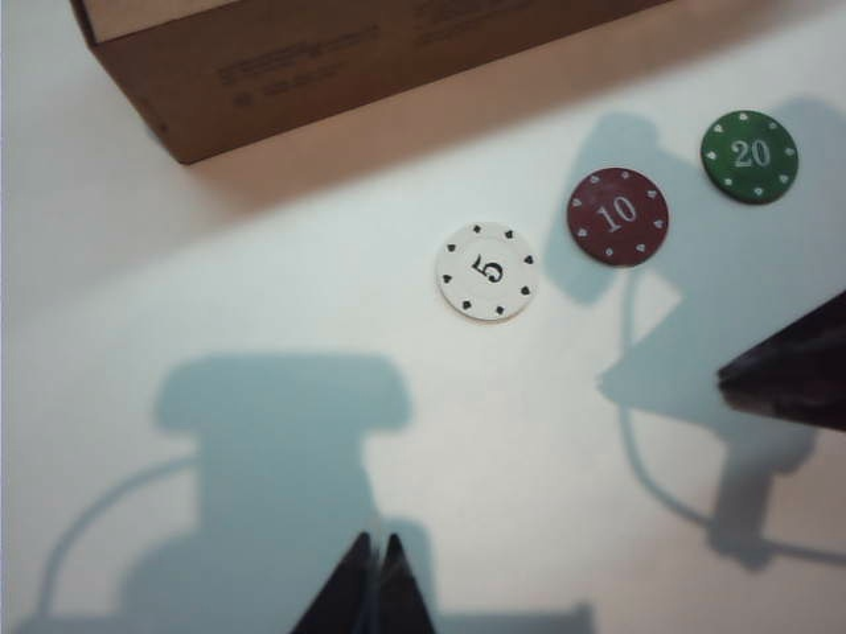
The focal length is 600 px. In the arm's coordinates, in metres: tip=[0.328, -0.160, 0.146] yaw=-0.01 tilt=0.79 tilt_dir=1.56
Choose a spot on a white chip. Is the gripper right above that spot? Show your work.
White chip: pixel (485, 263)
Going straight down, the gripper lands at: (406, 522)
Error right in the picture: about 0.027 m
Error up in the picture: about 0.095 m
Picture right, in the arm's axes = (cos(yaw), sin(yaw)) = (cos(-0.01), sin(-0.01)) = (1.000, -0.010)
Picture up, in the arm's axes = (-sin(yaw), cos(yaw)) = (0.010, 1.000)
Move = error right * picture right + error up * picture up = 0.027 * (1.000, -0.010) + 0.095 * (0.010, 1.000) = (0.028, 0.095) m
Goal = tip + move = (0.328, -0.160) + (0.028, 0.095) = (0.356, -0.065) m
Distance to move = sqrt(0.028^2 + 0.095^2) = 0.099 m
Lined up (within 0.02 m)? 0.099 >= 0.02, so no
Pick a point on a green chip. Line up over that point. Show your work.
Green chip: pixel (750, 155)
Going straight down, the gripper lands at: (406, 522)
Error right in the picture: about 0.134 m
Error up in the picture: about 0.143 m
Picture right, in the arm's axes = (cos(yaw), sin(yaw)) = (cos(-0.01), sin(-0.01)) = (1.000, -0.010)
Picture up, in the arm's axes = (-sin(yaw), cos(yaw)) = (0.010, 1.000)
Move = error right * picture right + error up * picture up = 0.134 * (1.000, -0.010) + 0.143 * (0.010, 1.000) = (0.135, 0.142) m
Goal = tip + move = (0.328, -0.160) + (0.135, 0.142) = (0.463, -0.018) m
Distance to move = sqrt(0.135^2 + 0.142^2) = 0.196 m
Lined up before the move (within 0.02 m)? 0.196 >= 0.02, so no
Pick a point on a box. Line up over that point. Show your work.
Box: pixel (221, 75)
Going straight down, the gripper lands at: (406, 522)
Error right in the picture: about -0.063 m
Error up in the picture: about 0.142 m
Picture right, in the arm's axes = (cos(yaw), sin(yaw)) = (cos(-0.01), sin(-0.01)) = (1.000, -0.010)
Picture up, in the arm's axes = (-sin(yaw), cos(yaw)) = (0.010, 1.000)
Move = error right * picture right + error up * picture up = -0.063 * (1.000, -0.010) + 0.142 * (0.010, 1.000) = (-0.062, 0.143) m
Goal = tip + move = (0.328, -0.160) + (-0.062, 0.143) = (0.266, -0.017) m
Distance to move = sqrt((-0.062)^2 + 0.143^2) = 0.156 m
Lined up before the move (within 0.02 m)? 0.156 >= 0.02, so no
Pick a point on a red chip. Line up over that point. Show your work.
Red chip: pixel (617, 214)
Going straight down, the gripper lands at: (406, 522)
Error right in the picture: about 0.079 m
Error up in the picture: about 0.117 m
Picture right, in the arm's axes = (cos(yaw), sin(yaw)) = (cos(-0.01), sin(-0.01)) = (1.000, -0.010)
Picture up, in the arm's axes = (-sin(yaw), cos(yaw)) = (0.010, 1.000)
Move = error right * picture right + error up * picture up = 0.079 * (1.000, -0.010) + 0.117 * (0.010, 1.000) = (0.080, 0.116) m
Goal = tip + move = (0.328, -0.160) + (0.080, 0.116) = (0.408, -0.044) m
Distance to move = sqrt(0.080^2 + 0.116^2) = 0.141 m
Lined up before the move (within 0.02 m)? 0.141 >= 0.02, so no
